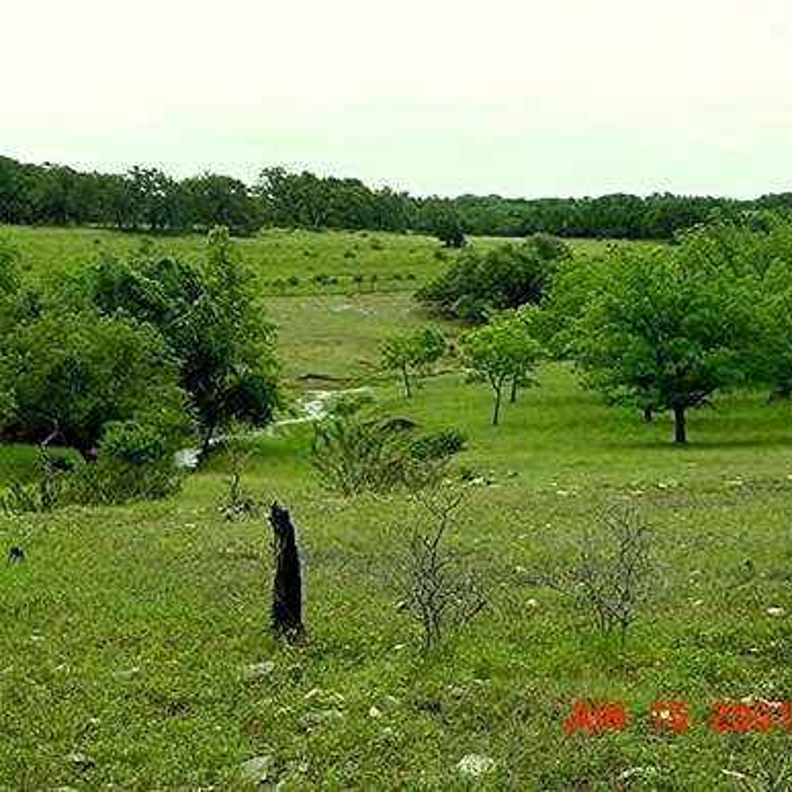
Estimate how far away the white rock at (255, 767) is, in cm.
1025.0
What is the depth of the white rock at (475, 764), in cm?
996.9
